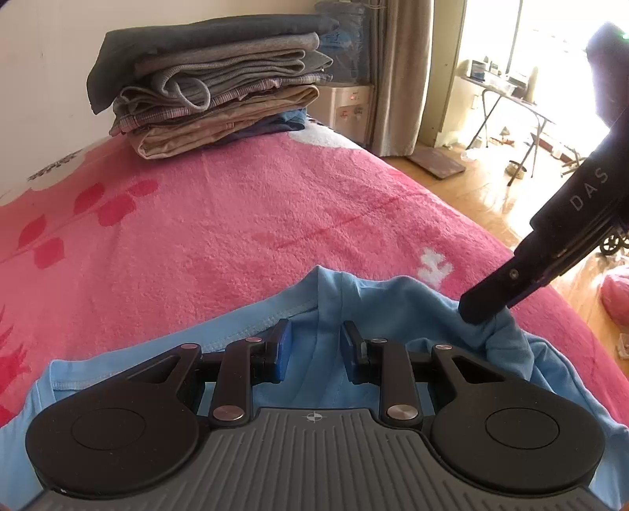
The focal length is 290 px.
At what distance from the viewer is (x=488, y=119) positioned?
1.448 meters

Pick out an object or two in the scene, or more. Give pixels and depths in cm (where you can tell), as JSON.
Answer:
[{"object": "pink blanket", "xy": [236, 220], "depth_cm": 22.9}, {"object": "folding table", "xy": [507, 94], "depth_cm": 103.4}, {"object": "window", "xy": [550, 39]}, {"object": "wooden floor", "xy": [491, 197], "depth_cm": 121.9}]

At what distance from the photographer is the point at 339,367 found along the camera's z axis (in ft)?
0.471

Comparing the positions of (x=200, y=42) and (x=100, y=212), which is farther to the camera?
(x=100, y=212)

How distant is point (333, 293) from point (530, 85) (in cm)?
161.8

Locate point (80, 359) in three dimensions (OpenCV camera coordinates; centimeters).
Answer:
(-15.1, 6.5, 13.8)

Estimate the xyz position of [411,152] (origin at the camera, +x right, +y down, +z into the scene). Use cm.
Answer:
(47.7, -52.4, 133.6)

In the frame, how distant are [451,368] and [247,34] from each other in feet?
1.011

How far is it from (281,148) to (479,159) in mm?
1616

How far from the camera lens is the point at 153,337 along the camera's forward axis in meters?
0.155

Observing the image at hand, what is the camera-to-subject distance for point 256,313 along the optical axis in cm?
16.6

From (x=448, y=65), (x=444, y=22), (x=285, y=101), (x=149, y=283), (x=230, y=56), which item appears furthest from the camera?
(x=448, y=65)

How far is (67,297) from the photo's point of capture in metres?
0.168

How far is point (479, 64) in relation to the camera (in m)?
1.093

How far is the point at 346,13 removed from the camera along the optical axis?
87.0 cm

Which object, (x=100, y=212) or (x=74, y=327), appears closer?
(x=74, y=327)

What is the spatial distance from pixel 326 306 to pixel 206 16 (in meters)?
1.197

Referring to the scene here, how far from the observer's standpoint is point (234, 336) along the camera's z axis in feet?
0.513
